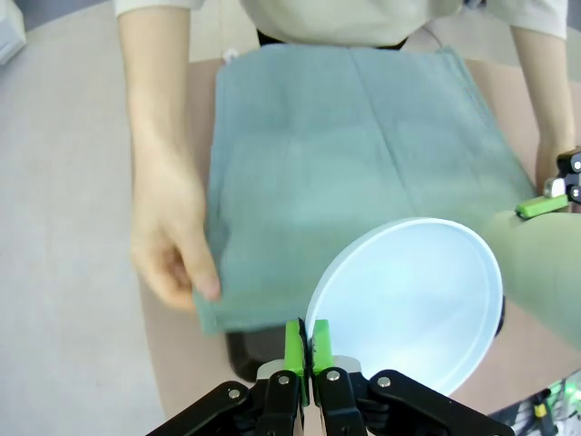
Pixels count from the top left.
> Depth to the bowl at [418, 304], please. [centimeters]
approximately 16.3 centimeters
> Given the surface at [221, 17] and the surface at [454, 140], return the one closer to the camera.
the surface at [454, 140]
> What's the z-distance of the surface at [145, 400] from the camera? [centimeters]
approximately 106.5 centimeters
> What's the distance between the surface at [124, 134] and the surface at [454, 140]? [centimeters]
approximately 113.5 centimeters
> Would you say the surface at [201, 20] or the surface at [43, 317] is farther from the camera?
the surface at [201, 20]
> Tell me the distance between the camera and the surface at [124, 134]. [centimeters]
approximately 113.1 centimeters
